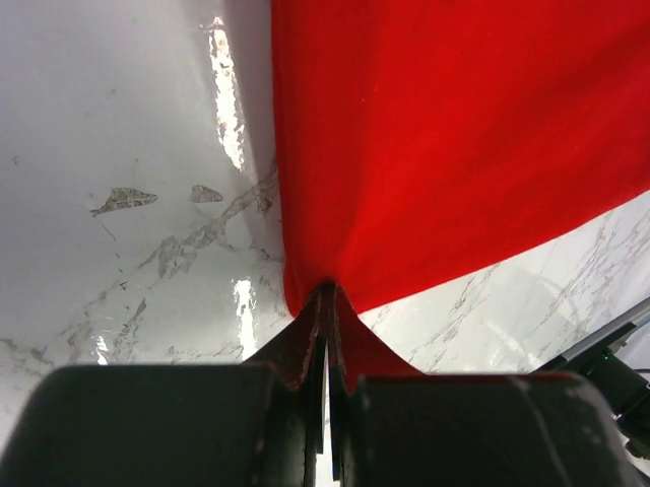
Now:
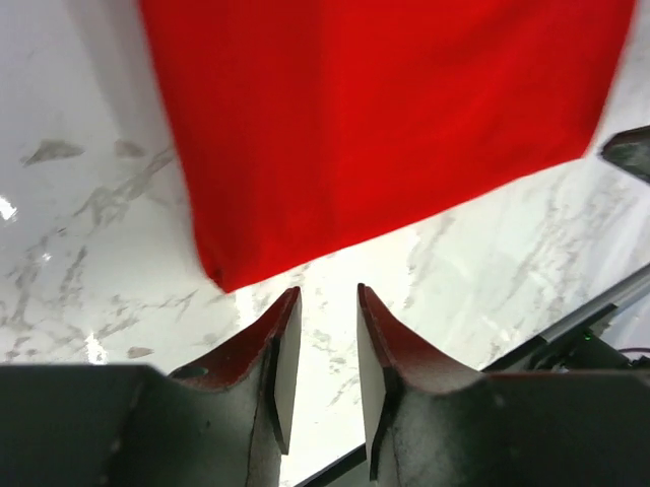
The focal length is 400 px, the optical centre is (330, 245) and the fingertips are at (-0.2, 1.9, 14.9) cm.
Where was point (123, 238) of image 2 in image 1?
[187, 289]
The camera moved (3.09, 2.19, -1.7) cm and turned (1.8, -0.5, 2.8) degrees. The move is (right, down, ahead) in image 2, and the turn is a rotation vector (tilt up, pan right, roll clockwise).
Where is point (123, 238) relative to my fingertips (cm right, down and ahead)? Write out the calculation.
Same point in image 1: (187, 289)
Lens distortion: small
Corrected for the turn = (187, 289) rotated by (-1.8, 0.5, -2.8) degrees = (193, 308)
Shift in x = 193 - 123 = 70 px
Pixels from centre = 193 - 330 = -137 px
Depth = (focal length * move right - pixels from centre * move ahead) / shift = (400 * 3.09 - (-137) * (-1.7)) / 70 = (1236 - 232.9) / 70 = 1003.1 / 70 = 14.3 cm
Right of the camera = (x - centre x) * depth / focal length = (123 - 330) * 14.3 / 400 = -7.4 cm
Down from the camera = (y - centre y) * depth / focal length = (238 - 245) * 14.3 / 400 = -0.3 cm
From the fingertips = (right, down, depth) - fingertips = (-7.4, -0.3, 14.3) - (-0.2, 1.9, 14.9) = (-7.2, -2.2, -0.6) cm
Between the fingers? no
